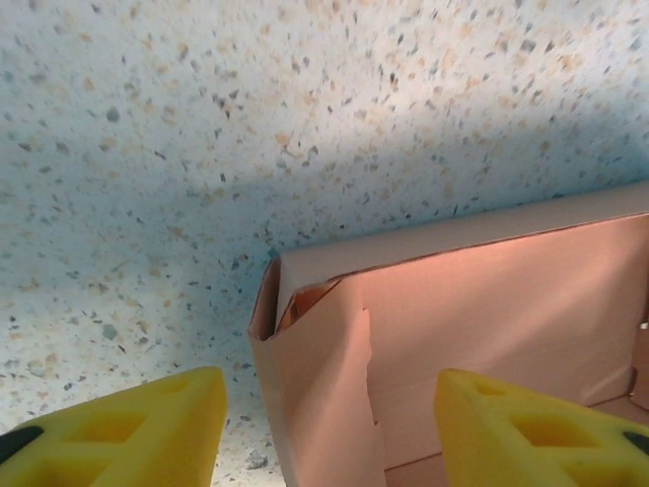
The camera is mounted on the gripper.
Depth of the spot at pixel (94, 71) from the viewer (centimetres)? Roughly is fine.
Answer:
Looking through the camera, the spot at pixel (94, 71) is about 10 cm away.
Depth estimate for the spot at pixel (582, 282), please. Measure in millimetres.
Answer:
In camera coordinates, the spot at pixel (582, 282) has a depth of 151 mm.
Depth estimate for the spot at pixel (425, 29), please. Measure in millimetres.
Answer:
The distance between the lens and the spot at pixel (425, 29) is 112 mm.
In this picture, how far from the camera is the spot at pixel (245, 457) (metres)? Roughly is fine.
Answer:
The estimated depth of the spot at pixel (245, 457) from the camera is 0.14 m.
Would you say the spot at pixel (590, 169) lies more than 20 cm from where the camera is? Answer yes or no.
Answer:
No
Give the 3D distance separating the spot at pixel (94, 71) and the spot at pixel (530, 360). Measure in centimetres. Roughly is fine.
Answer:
As the crow flies, the spot at pixel (94, 71) to the spot at pixel (530, 360) is 18 cm.
